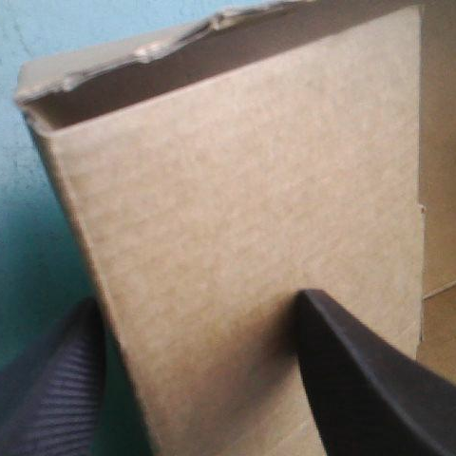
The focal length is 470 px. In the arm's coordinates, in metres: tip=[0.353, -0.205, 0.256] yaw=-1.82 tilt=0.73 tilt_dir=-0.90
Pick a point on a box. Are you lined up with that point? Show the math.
Box: pixel (235, 161)
Spot straight below the gripper: (203, 327)
Offset right in the picture ≈ -0.008 m, after correcting for the viewing angle (in raw pixels, the point is right of the landing spot)
Offset up in the picture ≈ 0.034 m
Picture right, in the arm's axes = (cos(yaw), sin(yaw)) = (cos(-1.82), sin(-1.82)) = (-0.247, -0.969)
Picture up, in the arm's axes = (-sin(yaw), cos(yaw)) = (0.969, -0.247)
Move = offset right × picture right + offset up × picture up = -0.008 × (-0.247, -0.969) + 0.034 × (0.969, -0.247) = (0.035, -0.001) m
Target = tip + move = (0.353, -0.205) + (0.035, -0.001) = (0.388, -0.206) m
Length of the move = √(0.035² + (-0.001)²) = 0.035 m
Lined up (within 0.02 m)? 0.035 ≥ 0.02, so no
